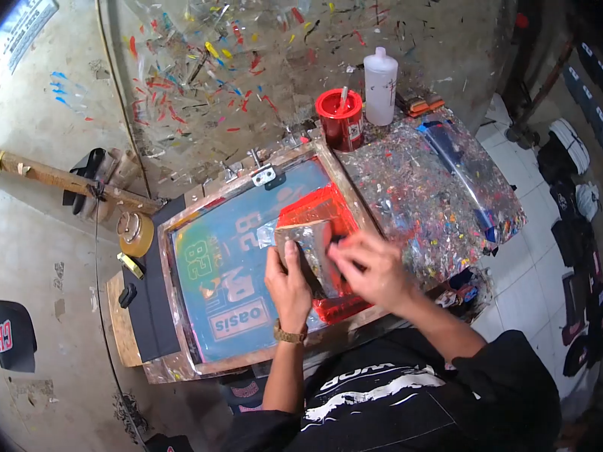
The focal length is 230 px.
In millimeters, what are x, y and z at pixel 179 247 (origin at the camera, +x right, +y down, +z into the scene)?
(-366, 64, 632)

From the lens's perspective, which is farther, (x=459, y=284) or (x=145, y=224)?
(x=459, y=284)

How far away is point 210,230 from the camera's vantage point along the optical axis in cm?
62.8

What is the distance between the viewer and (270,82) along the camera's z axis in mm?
504

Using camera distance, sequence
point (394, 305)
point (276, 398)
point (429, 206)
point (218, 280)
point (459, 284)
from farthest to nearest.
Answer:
1. point (459, 284)
2. point (218, 280)
3. point (429, 206)
4. point (276, 398)
5. point (394, 305)

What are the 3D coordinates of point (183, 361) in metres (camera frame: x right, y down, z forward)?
(-0.336, 0.385, 0.516)

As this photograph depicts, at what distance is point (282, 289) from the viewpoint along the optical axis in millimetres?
328

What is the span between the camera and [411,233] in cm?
49.1

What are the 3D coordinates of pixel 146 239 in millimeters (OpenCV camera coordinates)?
(-523, 42, 658)

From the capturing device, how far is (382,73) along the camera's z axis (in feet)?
1.424

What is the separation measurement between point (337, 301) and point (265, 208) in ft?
0.961

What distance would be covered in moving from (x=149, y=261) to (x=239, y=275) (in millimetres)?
365

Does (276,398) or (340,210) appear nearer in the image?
(276,398)

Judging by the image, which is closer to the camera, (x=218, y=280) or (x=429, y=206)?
(x=429, y=206)

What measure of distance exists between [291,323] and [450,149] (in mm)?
583

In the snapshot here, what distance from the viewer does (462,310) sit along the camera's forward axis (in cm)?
78.7

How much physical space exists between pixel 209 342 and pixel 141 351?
0.319 meters

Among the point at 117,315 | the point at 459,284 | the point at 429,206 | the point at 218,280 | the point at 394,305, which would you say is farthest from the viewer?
the point at 459,284

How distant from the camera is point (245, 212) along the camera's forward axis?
24.19 inches

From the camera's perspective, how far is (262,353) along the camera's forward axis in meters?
0.438

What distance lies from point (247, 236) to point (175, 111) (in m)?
0.381

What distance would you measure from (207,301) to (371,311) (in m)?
0.406

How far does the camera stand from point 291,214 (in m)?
0.575
